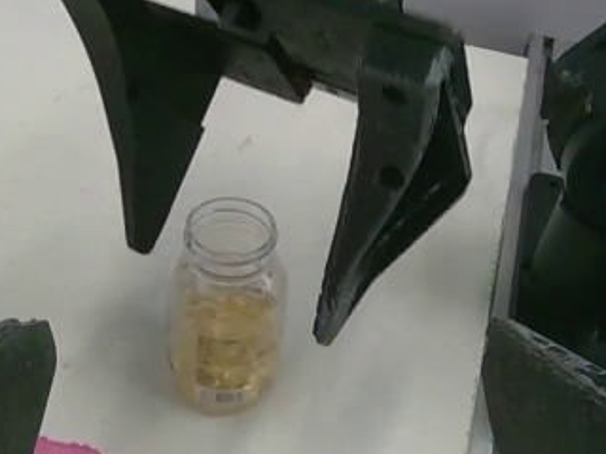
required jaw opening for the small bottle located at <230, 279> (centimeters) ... 4.6
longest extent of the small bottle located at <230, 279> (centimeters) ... 9.5
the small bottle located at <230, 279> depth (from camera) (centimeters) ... 28.5
